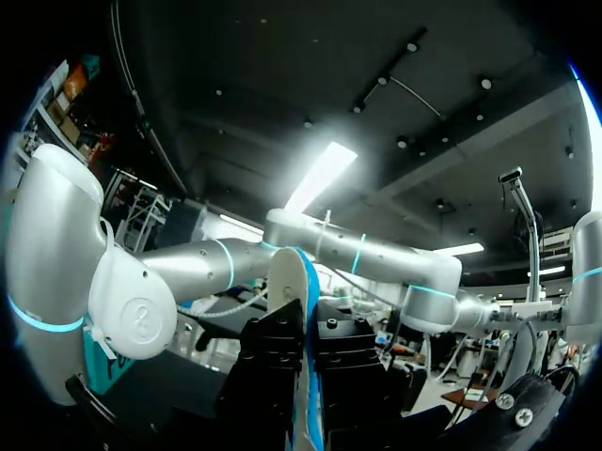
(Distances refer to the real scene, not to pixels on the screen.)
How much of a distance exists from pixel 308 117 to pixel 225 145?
1525 mm

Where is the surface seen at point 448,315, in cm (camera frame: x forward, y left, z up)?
(33.3, -31.7, -18.9)

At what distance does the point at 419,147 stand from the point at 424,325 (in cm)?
217.0

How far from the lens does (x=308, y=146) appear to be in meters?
2.45

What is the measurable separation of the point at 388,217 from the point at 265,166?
2329 millimetres

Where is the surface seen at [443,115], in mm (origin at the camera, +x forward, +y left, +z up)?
(1357, -1345, 1141)

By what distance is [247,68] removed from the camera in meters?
1.50

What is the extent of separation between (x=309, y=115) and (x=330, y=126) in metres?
0.27

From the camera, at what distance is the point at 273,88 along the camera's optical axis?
173.2cm

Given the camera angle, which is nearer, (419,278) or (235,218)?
(419,278)

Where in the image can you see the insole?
(308, 309)

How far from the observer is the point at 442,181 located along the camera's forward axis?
2170 mm

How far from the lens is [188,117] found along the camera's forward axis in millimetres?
2308

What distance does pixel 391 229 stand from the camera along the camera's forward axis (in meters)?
3.76

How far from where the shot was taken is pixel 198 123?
94.91 inches

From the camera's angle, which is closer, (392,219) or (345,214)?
(392,219)

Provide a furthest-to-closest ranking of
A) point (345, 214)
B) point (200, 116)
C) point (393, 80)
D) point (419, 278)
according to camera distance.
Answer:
point (345, 214) → point (200, 116) → point (393, 80) → point (419, 278)

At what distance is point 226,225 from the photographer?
16.409ft
